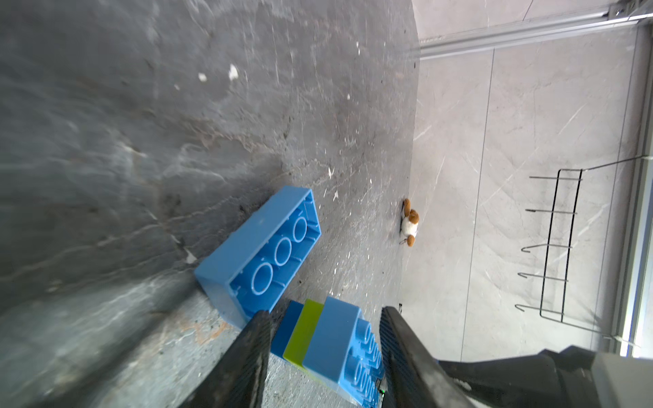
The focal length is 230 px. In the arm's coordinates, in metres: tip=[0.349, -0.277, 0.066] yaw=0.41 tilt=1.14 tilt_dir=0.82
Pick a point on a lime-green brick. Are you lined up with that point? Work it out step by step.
Lime-green brick: at (307, 322)
Spot straight below the gripper: (275, 307)
Error right in the image ≈ 0.029 m
Error up in the image ≈ -0.024 m
Image right, in the arm's axes = (cos(yaw), sin(yaw)) = (cos(0.41), sin(0.41)) = (0.917, 0.399)
Image up, in the arm's axes = (-sin(yaw), cos(yaw)) = (-0.399, 0.917)
Move = error right · image right + error up · image up = 0.029 · (0.917, 0.399) + (-0.024) · (-0.399, 0.917) = (0.036, -0.010) m
Target = tip + move = (0.349, -0.277) + (0.036, -0.010) = (0.385, -0.287) m
Distance to move = √(0.036² + (-0.010)²) = 0.037 m
Lined up (within 0.02 m)? 0.037 ≥ 0.02, so no
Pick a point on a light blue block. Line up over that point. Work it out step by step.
Light blue block: at (248, 271)
Spot straight below the gripper: (275, 307)
Error right in the image ≈ -0.013 m
Error up in the image ≈ 0.021 m
Image right, in the arm's axes = (cos(yaw), sin(yaw)) = (cos(0.41), sin(0.41)) = (0.917, 0.399)
Image up, in the arm's axes = (-sin(yaw), cos(yaw)) = (-0.399, 0.917)
Move = error right · image right + error up · image up = -0.013 · (0.917, 0.399) + 0.021 · (-0.399, 0.917) = (-0.020, 0.014) m
Target = tip + move = (0.349, -0.277) + (-0.020, 0.014) = (0.329, -0.263) m
Distance to move = √((-0.020)² + 0.014²) = 0.024 m
Lined up before the move (within 0.02 m)? 0.024 ≥ 0.02, so no
